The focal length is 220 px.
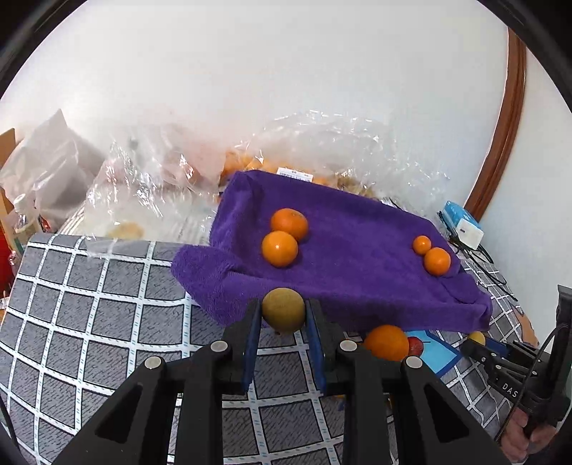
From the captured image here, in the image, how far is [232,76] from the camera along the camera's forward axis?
0.302m

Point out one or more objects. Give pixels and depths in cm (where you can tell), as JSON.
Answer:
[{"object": "purple towel", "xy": [350, 258], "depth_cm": 24.8}, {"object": "grey checked cloth", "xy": [89, 322]}, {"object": "round yellow-brown fruit", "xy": [283, 309], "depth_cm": 10.6}]

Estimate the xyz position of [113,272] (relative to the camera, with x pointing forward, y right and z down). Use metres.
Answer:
(0.151, -0.148, 0.022)

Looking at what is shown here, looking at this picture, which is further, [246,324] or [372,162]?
[372,162]

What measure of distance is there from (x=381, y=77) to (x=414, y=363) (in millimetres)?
491

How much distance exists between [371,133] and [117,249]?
371 millimetres

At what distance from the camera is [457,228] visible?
0.414 m

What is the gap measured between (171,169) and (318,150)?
24.9 cm

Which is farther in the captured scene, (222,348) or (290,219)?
(290,219)

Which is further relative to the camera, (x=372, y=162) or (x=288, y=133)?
(x=372, y=162)

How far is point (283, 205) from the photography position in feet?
0.972

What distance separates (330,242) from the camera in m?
0.262

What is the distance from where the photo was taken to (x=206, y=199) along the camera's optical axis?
241 millimetres

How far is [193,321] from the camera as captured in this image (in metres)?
0.147

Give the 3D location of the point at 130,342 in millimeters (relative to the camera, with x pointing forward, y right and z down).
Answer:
(119, -109, 68)

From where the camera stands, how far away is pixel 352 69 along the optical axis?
1.007 feet

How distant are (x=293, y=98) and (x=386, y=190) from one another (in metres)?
0.244

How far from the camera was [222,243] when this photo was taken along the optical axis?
0.169 m
